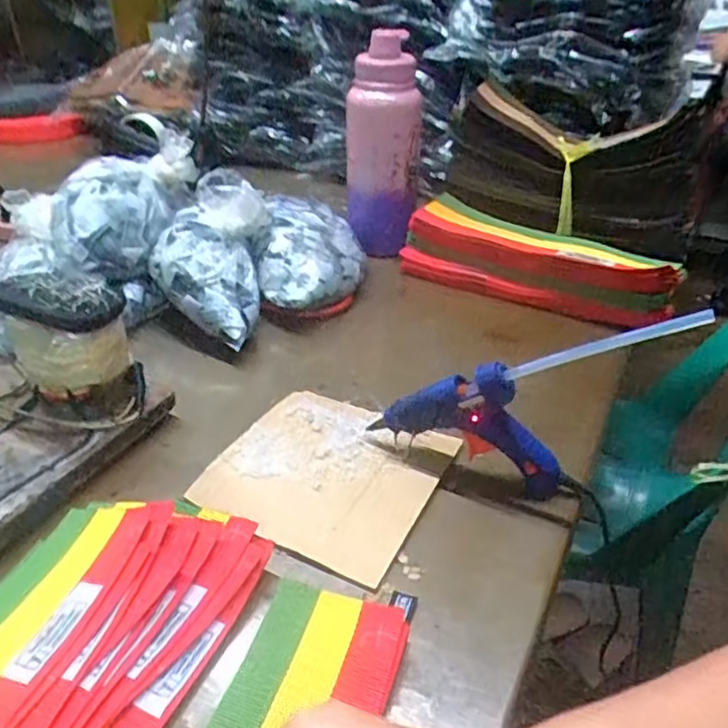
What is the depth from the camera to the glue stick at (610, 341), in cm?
39.1
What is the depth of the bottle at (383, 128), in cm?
76.7
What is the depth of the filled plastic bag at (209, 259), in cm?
63.1
